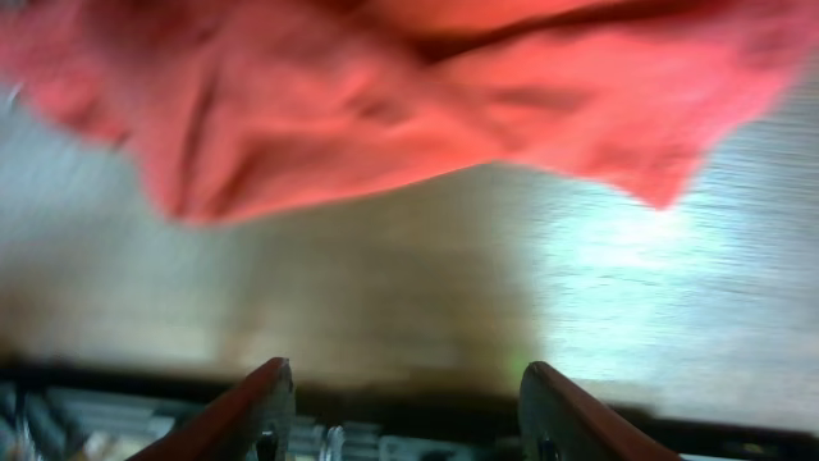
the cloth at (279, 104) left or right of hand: Left
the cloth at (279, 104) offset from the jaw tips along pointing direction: 113 mm
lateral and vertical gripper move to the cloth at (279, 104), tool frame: Left: 55 mm, then up: 46 mm
